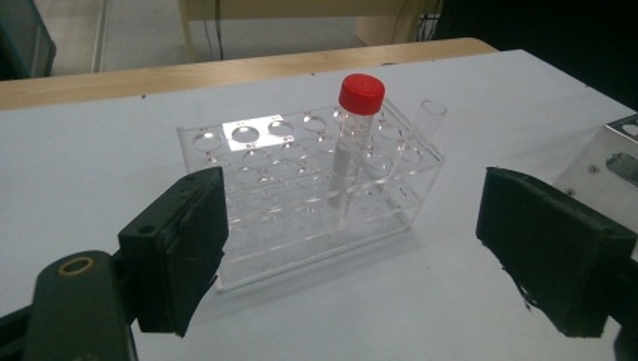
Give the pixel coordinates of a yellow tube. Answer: I don't see any yellow tube in this image.
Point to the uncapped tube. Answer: (x=429, y=124)
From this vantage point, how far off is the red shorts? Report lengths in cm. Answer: I'd need a view that shows the red shorts, and this one doesn't.
